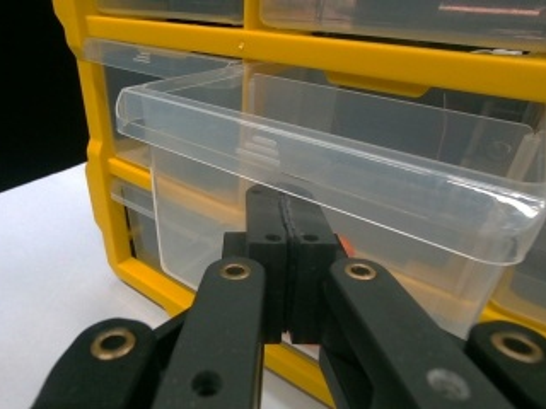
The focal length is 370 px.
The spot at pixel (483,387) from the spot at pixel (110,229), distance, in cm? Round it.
Around 29 centimetres
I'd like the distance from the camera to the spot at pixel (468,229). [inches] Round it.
Around 3 inches
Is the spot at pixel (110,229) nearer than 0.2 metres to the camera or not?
No
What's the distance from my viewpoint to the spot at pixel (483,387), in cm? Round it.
Around 5 centimetres
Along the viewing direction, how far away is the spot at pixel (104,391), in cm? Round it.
Around 5 centimetres
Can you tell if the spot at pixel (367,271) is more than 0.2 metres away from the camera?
No
